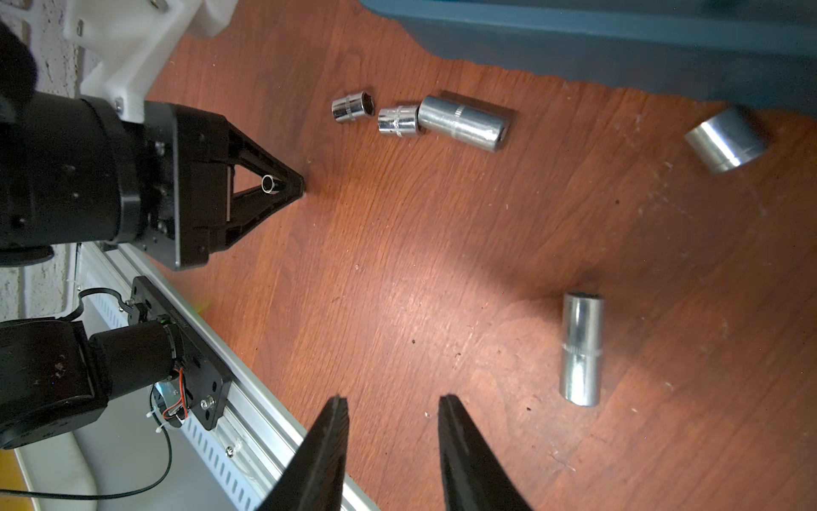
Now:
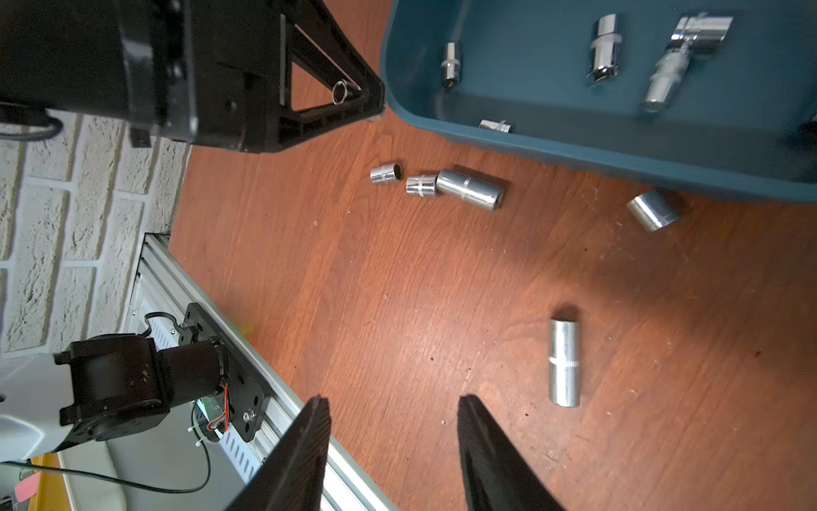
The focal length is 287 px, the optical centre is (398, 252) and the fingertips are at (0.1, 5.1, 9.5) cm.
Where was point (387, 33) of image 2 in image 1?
out of view
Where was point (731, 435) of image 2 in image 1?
[799, 442]
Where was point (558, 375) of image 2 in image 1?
[572, 367]
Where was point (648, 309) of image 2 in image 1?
[699, 280]
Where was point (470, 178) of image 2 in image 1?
[464, 106]
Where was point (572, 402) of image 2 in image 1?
[590, 400]
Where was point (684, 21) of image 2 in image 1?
out of view
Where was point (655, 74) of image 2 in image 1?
out of view
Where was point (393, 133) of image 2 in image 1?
[362, 52]
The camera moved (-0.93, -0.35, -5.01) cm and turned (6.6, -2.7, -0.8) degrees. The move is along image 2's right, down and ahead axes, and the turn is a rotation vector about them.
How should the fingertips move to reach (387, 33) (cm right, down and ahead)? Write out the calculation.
Same point in image 1: out of view, so can't triangulate
Estimated depth: about 18.9 cm
Right of the camera: about -0.7 cm
Down from the camera: about -13.5 cm
From the fingertips = (right, down, depth) - fingertips = (-0.7, -13.5, 18.9) - (0.1, 5.1, 9.5) = (-0.8, -18.6, 9.4) cm
Would closing now pinch that exact spot? no
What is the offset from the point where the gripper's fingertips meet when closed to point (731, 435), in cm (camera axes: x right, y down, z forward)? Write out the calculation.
Same point in image 1: (799, 442)
Lens distortion: small
With the camera's turn undone = (799, 442) rotated by (-6.6, 2.7, 0.8) degrees = (881, 518)
Disparity in x = 881 - 731 = 150 px
Pixels from centre = 881 - 398 = 483 px
Depth = (focal length * move right - pixels from centre * move ahead) / disparity = (287 * (-0.93) - 483 * (-5.01)) / 150 = (-266.91 - (-2419.83)) / 150 = 2152.92 / 150 = 14.4 cm
Right of the camera: about 16.8 cm
Down from the camera: about 8.6 cm
From the fingertips = (right, down, depth) - fingertips = (16.8, 8.6, 14.4) - (0.1, 5.1, 9.5) = (16.7, 3.5, 4.9) cm
Would closing now pinch that exact spot? no
